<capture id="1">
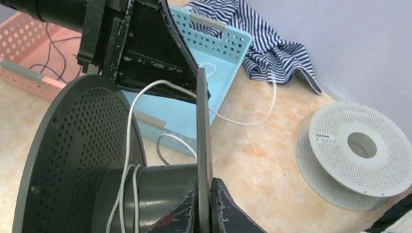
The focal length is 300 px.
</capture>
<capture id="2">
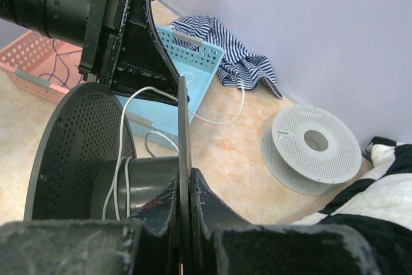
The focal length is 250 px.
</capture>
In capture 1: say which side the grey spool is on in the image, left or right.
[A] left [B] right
[B]
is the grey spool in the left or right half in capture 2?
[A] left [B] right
[B]
